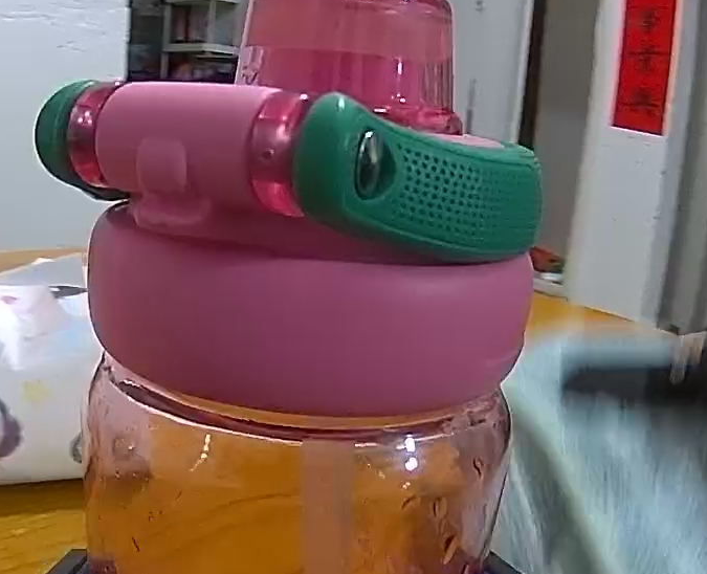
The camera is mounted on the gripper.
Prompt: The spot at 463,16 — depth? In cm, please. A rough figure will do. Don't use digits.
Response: two hundred ninety-seven centimetres

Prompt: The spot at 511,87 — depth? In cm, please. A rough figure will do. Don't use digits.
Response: two hundred ninety-one centimetres

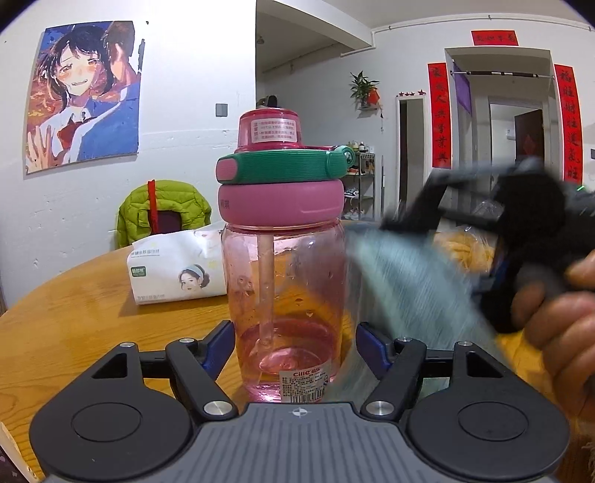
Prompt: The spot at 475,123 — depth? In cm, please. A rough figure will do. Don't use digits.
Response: two hundred eighty-seven centimetres

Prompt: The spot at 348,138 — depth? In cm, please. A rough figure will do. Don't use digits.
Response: three hundred one centimetres

